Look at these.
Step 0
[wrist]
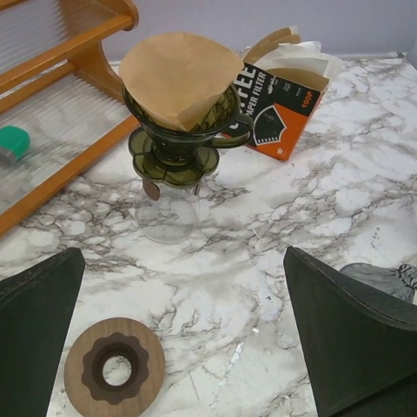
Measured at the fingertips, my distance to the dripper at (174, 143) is 17.8 cm.
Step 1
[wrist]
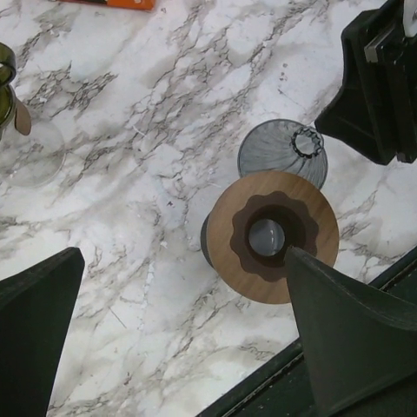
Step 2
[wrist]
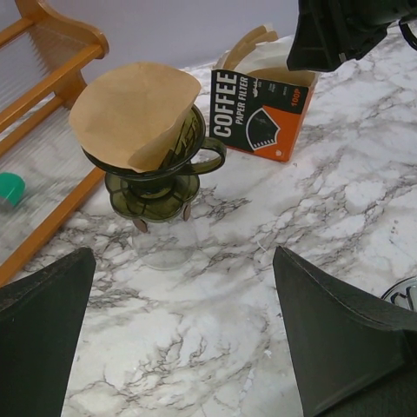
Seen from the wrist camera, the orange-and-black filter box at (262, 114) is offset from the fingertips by 9.7 cm to the right.
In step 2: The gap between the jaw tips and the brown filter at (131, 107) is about 17.8 cm.
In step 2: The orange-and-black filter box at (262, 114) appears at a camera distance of 48.8 cm.
